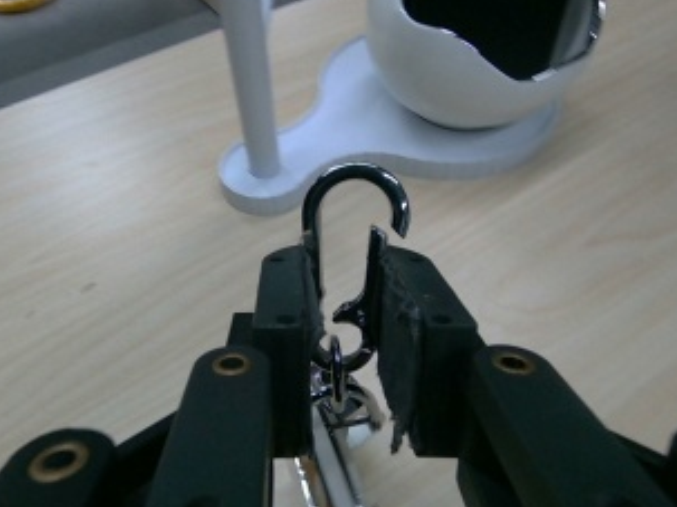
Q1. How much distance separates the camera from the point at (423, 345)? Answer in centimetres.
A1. 7.7

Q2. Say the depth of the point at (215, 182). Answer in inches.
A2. 12.2

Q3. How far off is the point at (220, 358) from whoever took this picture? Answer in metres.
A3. 0.070

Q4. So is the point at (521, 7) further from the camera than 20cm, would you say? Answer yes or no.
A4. yes

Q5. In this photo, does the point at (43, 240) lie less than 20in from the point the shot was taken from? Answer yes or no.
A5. yes

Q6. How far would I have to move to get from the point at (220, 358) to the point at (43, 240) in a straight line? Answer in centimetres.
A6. 26.4

